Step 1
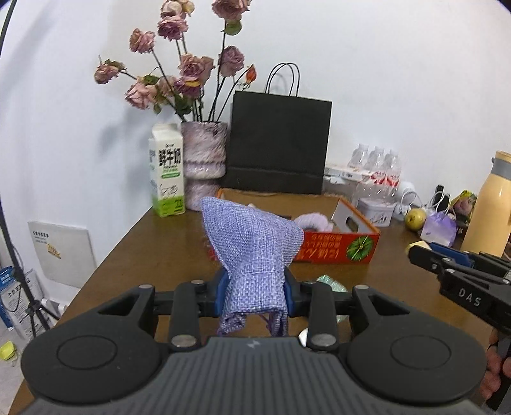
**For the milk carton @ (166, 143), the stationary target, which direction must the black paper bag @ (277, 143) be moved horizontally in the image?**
Left

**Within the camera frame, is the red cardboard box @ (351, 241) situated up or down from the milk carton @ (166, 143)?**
Down

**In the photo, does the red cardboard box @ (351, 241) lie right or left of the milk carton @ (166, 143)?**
Right

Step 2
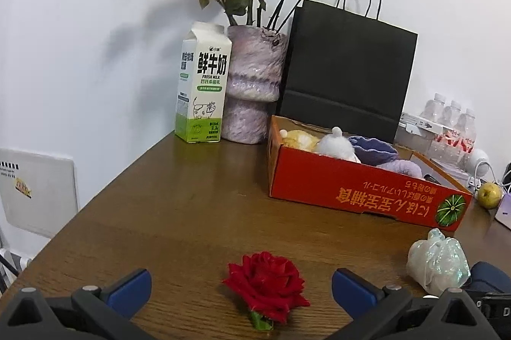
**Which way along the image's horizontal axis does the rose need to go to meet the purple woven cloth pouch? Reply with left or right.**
Right

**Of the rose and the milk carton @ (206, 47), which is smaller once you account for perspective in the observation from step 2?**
The rose

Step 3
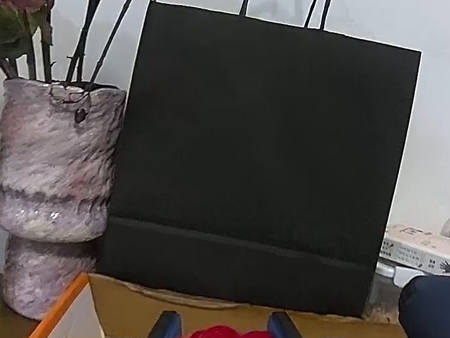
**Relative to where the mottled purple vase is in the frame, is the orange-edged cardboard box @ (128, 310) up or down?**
Down

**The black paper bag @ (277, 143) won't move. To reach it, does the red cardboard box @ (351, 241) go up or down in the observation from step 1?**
Up

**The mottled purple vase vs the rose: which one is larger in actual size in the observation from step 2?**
The mottled purple vase

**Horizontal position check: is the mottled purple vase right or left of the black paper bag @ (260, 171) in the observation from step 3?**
Left

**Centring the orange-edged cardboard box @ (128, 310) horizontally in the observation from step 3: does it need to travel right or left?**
Right

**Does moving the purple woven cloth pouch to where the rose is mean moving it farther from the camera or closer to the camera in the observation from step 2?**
Closer

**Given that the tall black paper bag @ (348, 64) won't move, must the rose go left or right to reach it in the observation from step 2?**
Right

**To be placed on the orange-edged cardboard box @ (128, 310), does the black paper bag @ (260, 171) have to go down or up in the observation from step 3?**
Down

